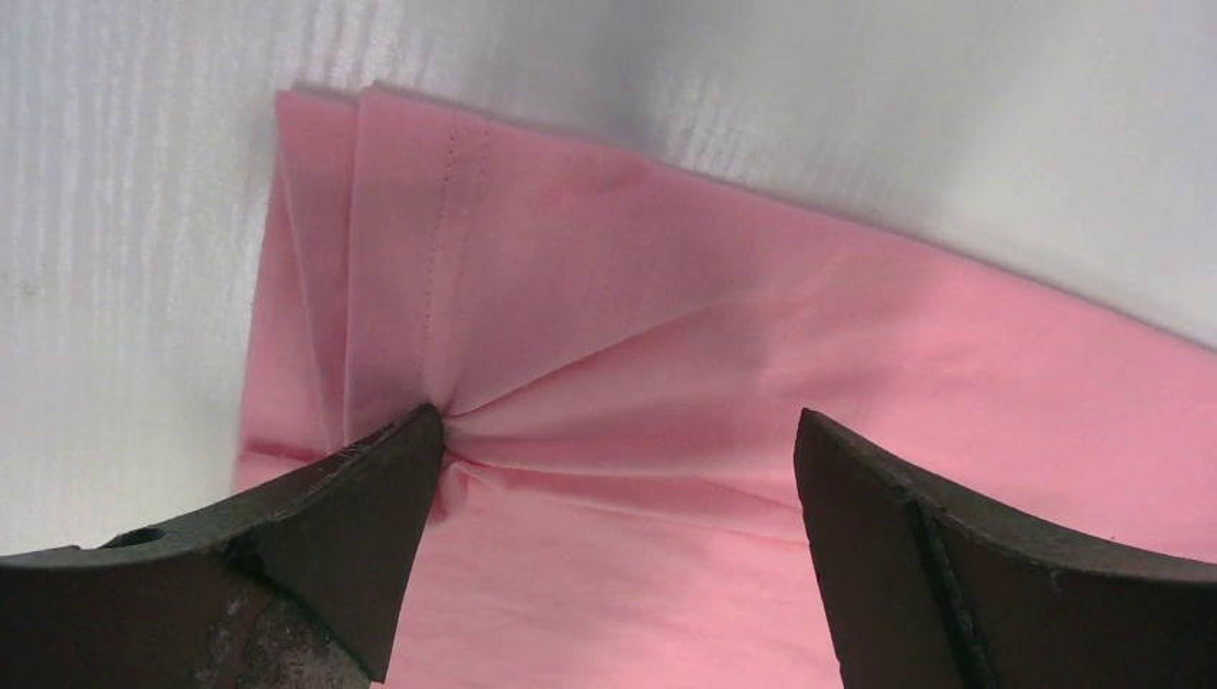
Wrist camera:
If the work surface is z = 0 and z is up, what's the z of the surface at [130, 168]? ~0.00 metres
